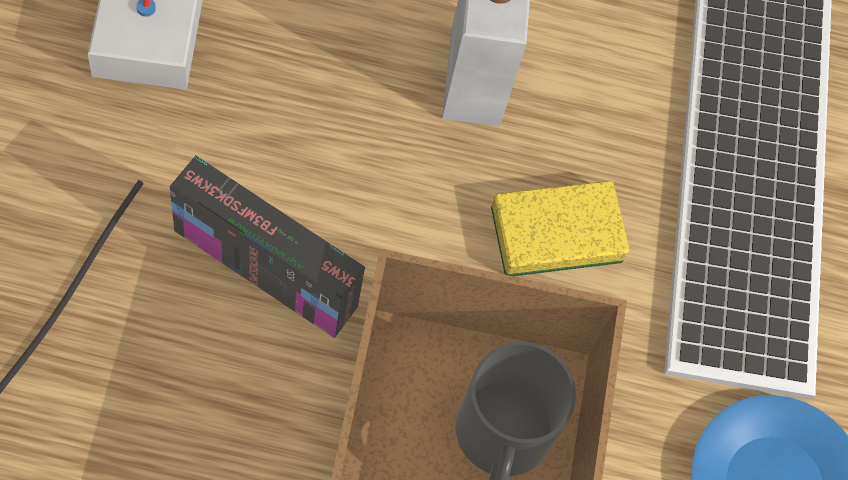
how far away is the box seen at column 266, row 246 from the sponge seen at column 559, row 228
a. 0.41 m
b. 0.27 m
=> b
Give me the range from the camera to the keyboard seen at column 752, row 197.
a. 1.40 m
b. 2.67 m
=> a
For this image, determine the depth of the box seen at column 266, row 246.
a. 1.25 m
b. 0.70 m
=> a
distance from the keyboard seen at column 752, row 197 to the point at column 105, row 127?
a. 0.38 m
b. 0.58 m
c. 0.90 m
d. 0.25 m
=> b
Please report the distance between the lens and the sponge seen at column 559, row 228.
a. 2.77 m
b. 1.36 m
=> b
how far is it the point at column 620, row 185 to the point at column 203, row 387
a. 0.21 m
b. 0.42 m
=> b
